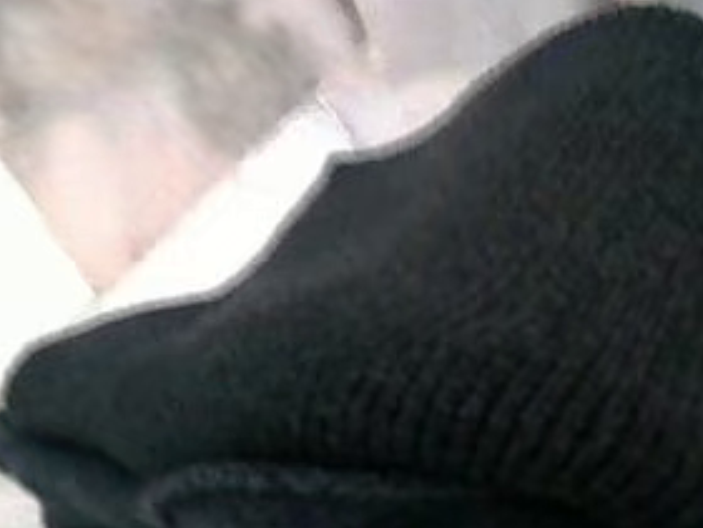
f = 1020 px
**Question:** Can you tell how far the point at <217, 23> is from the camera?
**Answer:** about 87.5 centimeters

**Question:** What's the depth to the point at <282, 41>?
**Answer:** about 86.3 centimeters

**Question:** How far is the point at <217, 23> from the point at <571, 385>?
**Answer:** about 85.3 centimeters

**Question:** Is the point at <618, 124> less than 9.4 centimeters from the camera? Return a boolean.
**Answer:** true

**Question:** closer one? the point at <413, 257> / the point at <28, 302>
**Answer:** the point at <413, 257>

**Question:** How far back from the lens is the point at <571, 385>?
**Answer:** about 5.4 centimeters

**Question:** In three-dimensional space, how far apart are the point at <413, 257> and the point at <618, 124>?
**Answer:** about 1.7 centimeters

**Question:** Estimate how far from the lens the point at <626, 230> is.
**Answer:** about 6.1 centimeters

